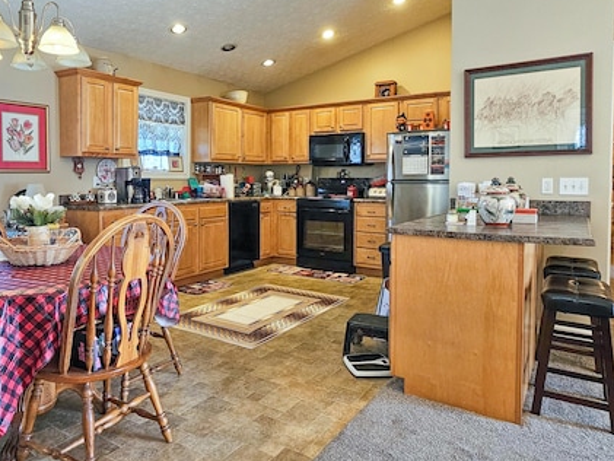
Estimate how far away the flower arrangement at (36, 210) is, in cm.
212.5
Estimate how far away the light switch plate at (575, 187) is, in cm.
309.9
